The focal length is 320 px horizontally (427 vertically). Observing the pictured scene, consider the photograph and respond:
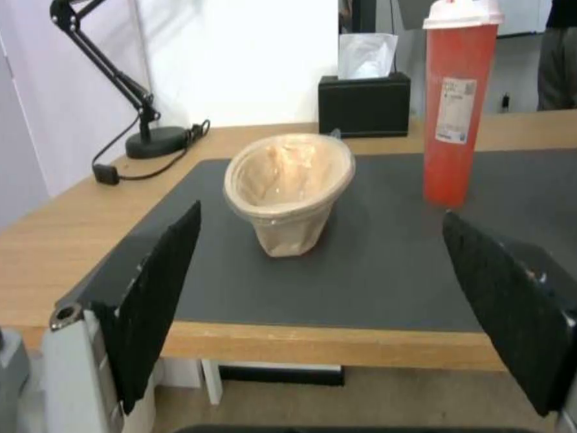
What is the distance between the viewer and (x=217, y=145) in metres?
0.755

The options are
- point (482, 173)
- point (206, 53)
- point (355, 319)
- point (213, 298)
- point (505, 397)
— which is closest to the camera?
point (355, 319)

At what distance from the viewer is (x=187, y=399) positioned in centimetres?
118.1

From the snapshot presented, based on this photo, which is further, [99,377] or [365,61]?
[365,61]

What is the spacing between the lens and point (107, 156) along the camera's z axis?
941 mm

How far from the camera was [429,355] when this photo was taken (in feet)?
0.817

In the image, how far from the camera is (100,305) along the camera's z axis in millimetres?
80

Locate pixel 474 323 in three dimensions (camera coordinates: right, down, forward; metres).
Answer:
(0.154, 0.066, 0.254)

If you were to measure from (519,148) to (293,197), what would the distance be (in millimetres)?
444

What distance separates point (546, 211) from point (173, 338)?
445mm

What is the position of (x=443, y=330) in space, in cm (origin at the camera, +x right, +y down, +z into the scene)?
(12.6, 7.0, 25.2)

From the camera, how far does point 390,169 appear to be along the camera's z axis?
0.538 metres

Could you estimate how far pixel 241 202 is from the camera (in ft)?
1.020

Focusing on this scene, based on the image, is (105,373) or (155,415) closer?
(105,373)

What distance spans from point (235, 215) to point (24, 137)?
2.862 feet

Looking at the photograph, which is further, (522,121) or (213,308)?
(522,121)

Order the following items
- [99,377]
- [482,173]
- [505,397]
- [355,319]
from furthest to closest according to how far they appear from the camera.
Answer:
[505,397] > [482,173] > [355,319] > [99,377]

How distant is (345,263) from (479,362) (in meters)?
0.139

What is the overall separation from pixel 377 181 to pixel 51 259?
1.511ft

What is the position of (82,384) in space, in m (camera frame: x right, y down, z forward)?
(-0.042, 0.026, 0.064)

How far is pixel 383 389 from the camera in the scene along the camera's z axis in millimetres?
1137

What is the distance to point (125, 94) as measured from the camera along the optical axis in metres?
0.726

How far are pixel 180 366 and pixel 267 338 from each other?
1.077 metres
